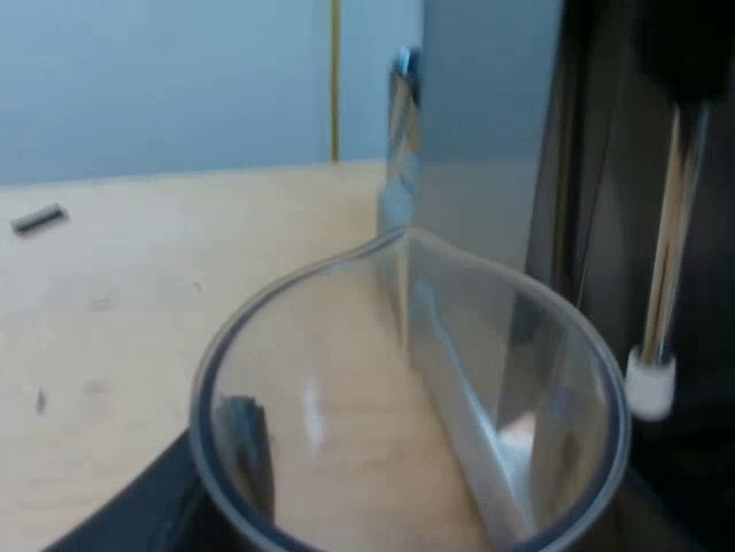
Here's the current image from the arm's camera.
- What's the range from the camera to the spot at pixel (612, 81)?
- Approx. 16.9 cm
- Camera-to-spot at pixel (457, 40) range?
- Approx. 23.7 cm
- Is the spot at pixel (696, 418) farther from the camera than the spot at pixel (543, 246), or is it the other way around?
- The spot at pixel (696, 418)
